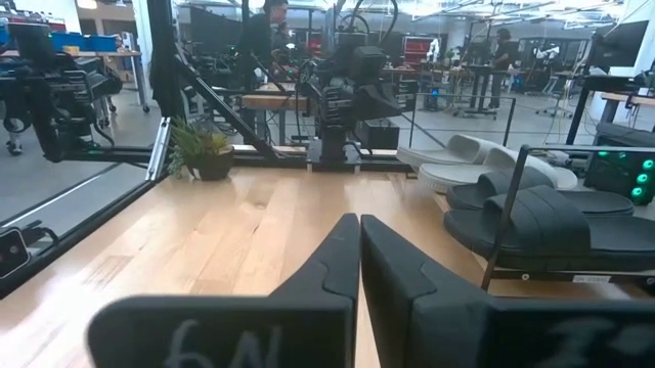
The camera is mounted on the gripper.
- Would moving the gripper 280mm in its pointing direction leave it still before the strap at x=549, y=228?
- Nope
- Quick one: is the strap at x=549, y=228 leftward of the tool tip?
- Nope
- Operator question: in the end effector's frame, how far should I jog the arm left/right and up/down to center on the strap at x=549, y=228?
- 215mm to the right, 106mm down
